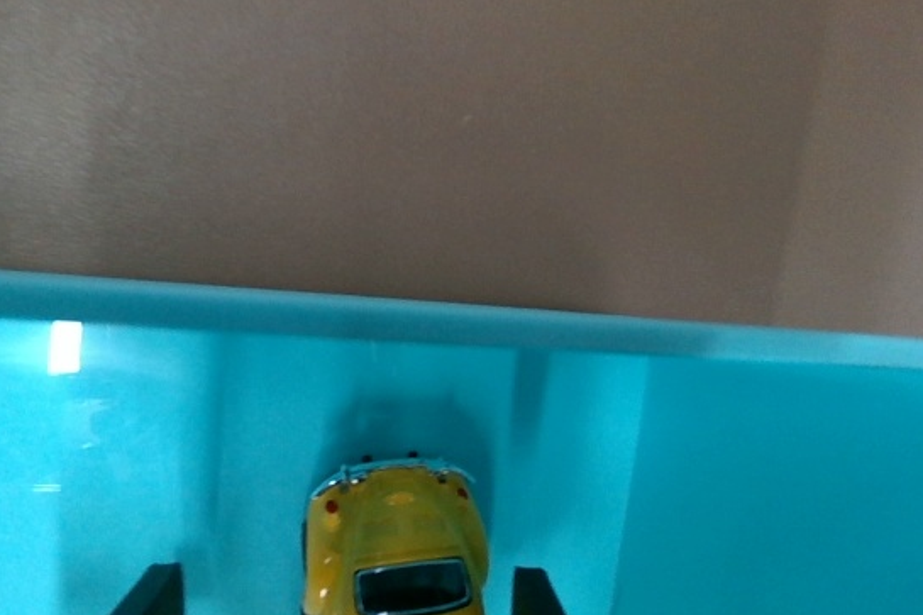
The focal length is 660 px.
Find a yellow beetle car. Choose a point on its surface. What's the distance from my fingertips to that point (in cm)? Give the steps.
Where the fingertips would meet: pixel (350, 591), depth ≈ 16.4 cm
Yellow beetle car: pixel (400, 605), depth ≈ 13.8 cm
Ahead = object depth - fingertip depth = 13.8 - 16.4 = -2.6 cm
Right of the fingertips ≈ 1.2 cm
Down from the fingertips ≈ -0.7 cm
Distance = √(ahead² + right² + down²) = √((-2.6)² + 1.2² + (-0.7)²) = 2.9 cm
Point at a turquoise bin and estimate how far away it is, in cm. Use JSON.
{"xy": [48, 454], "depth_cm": 15.6}
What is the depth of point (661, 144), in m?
0.179
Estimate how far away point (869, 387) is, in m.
0.125
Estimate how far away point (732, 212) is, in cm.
18.8
